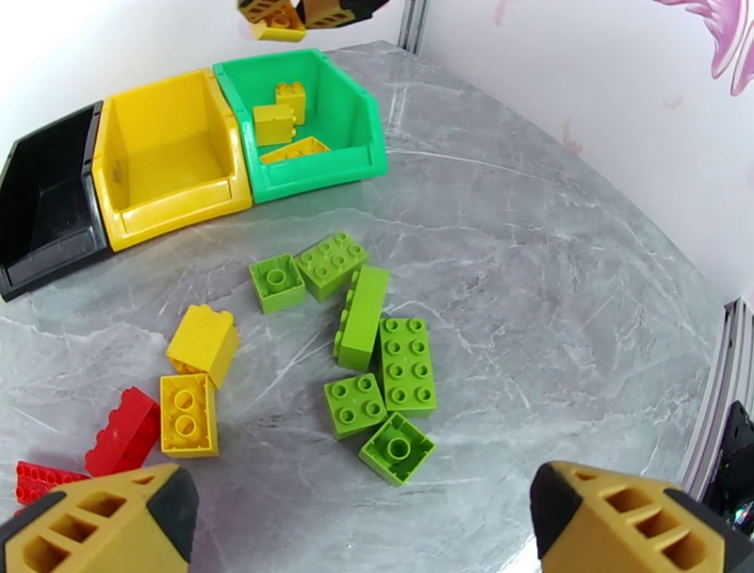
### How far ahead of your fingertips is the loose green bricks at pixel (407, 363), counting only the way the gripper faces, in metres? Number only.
0.141

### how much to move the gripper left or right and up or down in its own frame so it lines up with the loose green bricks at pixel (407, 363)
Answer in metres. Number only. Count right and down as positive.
0.025, 0.066

